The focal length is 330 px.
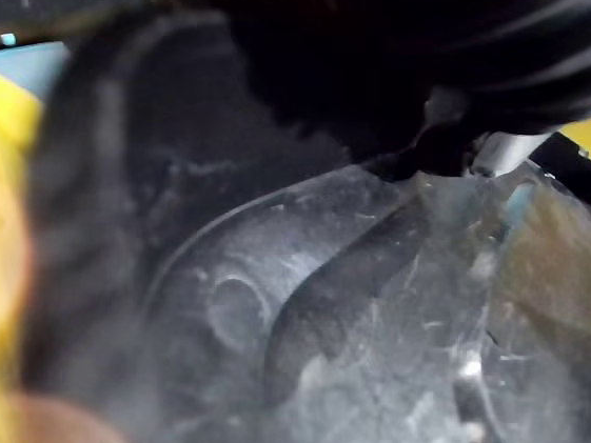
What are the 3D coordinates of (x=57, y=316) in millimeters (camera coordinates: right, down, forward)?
(-76, 31, 108)

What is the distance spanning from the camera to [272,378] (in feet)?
0.337

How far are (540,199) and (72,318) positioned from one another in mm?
198

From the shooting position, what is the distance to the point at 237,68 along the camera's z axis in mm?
113

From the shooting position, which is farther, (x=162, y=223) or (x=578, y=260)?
(x=578, y=260)

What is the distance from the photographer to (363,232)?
12.0 cm

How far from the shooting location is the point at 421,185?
0.134 meters

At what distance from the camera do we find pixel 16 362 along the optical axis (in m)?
0.099

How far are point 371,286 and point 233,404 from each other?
59mm

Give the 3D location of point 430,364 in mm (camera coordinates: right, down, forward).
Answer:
(50, 53, 119)

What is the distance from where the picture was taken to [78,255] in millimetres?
114

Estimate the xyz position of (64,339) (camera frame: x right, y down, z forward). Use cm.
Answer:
(-7.2, 3.7, 10.4)

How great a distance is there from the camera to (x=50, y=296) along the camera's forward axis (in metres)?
0.110

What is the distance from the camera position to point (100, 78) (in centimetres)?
10.2

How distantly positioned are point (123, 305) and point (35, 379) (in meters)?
0.032

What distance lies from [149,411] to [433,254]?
10.8 cm

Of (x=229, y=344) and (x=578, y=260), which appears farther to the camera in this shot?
(x=578, y=260)

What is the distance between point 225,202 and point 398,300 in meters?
0.070

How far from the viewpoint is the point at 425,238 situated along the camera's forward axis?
0.127 meters

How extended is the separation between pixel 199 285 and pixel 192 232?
0.017 meters
